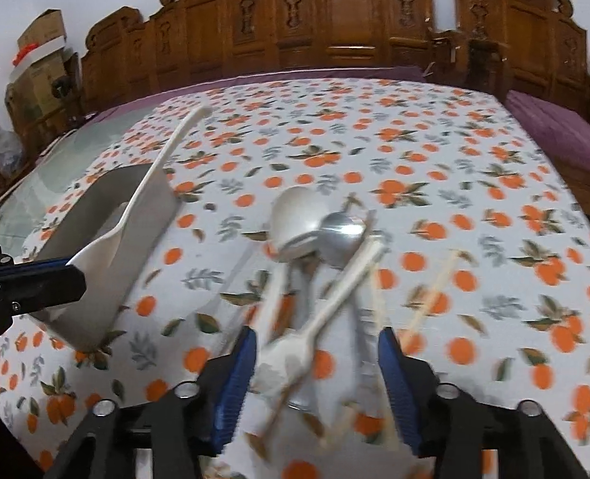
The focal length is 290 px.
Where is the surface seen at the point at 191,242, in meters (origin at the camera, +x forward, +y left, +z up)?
(0.278, 0.103, -0.002)

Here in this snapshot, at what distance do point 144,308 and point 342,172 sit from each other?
0.248 meters

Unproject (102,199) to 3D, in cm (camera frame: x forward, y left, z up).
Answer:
(32.4, 25.4, 5.8)

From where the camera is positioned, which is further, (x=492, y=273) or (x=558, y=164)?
(x=558, y=164)

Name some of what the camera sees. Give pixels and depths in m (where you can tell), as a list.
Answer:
- orange-patterned cloth (414,142): 0.358 m
- white ladle spoon (293,222): 0.239 m
- grey tray (96,284)
- metal spoon (343,237): 0.231 m

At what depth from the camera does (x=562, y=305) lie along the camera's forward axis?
0.166 metres

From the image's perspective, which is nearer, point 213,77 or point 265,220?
point 265,220

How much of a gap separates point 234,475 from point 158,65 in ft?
5.761

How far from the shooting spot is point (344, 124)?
1.358ft

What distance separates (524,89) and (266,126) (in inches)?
48.63

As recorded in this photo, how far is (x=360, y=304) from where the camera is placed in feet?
0.669

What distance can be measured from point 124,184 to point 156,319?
0.207m

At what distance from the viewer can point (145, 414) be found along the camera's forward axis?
0.068m

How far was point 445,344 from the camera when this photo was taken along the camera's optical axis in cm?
17.1

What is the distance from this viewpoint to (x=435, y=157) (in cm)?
32.8

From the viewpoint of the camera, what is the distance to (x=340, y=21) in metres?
0.991

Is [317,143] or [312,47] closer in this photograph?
[317,143]

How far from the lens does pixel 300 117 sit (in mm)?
452
